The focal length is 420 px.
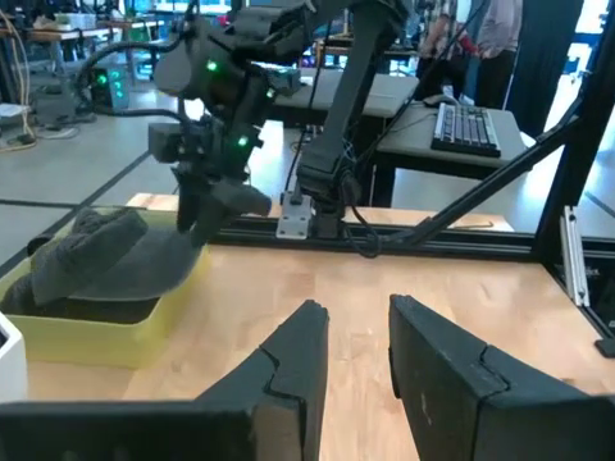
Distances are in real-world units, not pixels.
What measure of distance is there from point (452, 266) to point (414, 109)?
0.839m

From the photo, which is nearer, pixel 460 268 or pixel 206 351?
pixel 206 351

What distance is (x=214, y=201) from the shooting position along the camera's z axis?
46.0 cm

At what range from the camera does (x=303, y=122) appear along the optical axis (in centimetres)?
103.9

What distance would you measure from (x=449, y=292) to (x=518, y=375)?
562 mm

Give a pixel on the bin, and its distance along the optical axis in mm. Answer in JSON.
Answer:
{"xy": [95, 336], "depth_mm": 428}

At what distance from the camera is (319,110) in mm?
1003

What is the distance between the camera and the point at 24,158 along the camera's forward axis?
3.404 metres

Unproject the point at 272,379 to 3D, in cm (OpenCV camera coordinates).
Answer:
(-0.5, 2.3, 6.3)

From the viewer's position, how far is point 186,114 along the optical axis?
43.4 cm

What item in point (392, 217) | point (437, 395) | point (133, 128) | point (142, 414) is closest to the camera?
point (142, 414)

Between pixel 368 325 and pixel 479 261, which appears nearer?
pixel 368 325

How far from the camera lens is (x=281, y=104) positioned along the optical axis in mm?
1049

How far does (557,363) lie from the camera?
18.87 inches

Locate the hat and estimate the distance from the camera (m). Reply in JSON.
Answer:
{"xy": [106, 256], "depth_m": 0.481}

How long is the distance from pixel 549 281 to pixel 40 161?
3.773 metres

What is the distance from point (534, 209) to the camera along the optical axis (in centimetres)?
263.9

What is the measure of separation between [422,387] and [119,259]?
480 mm

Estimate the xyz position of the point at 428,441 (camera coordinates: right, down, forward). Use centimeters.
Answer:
(2.3, 4.0, 7.7)
